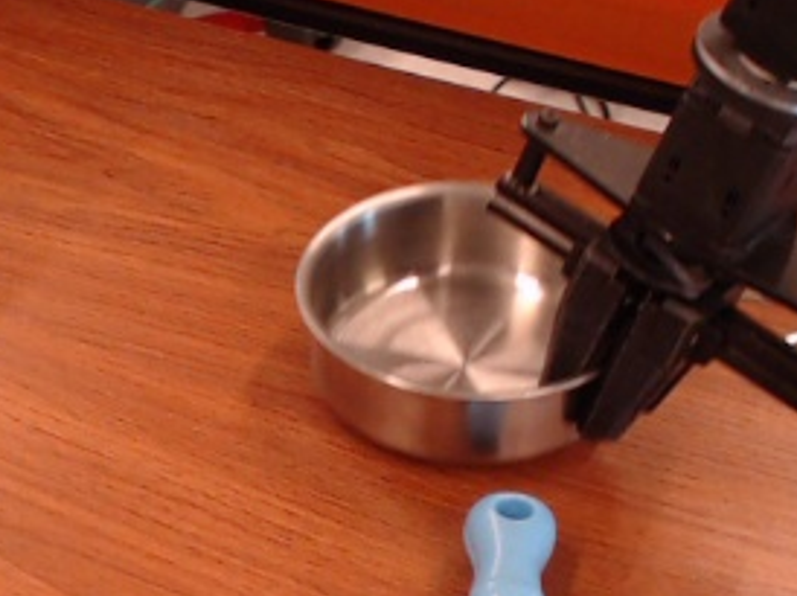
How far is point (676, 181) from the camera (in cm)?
42.5
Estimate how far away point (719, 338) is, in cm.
44.4
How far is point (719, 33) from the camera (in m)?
0.402
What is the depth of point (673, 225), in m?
0.431
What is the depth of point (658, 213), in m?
0.432
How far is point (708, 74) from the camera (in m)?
0.400
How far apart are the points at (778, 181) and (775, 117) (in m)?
0.023
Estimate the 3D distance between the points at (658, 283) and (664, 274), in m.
0.003
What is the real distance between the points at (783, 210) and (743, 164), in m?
0.038
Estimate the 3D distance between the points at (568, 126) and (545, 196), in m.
0.019
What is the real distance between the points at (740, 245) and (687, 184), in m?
0.020
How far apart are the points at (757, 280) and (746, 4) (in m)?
0.066
